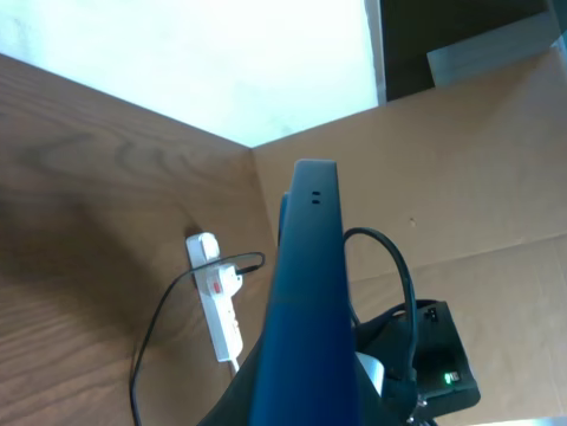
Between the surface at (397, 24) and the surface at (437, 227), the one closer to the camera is the surface at (397, 24).
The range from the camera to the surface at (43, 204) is 39.2 cm.
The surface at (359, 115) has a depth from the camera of 95.0 cm.
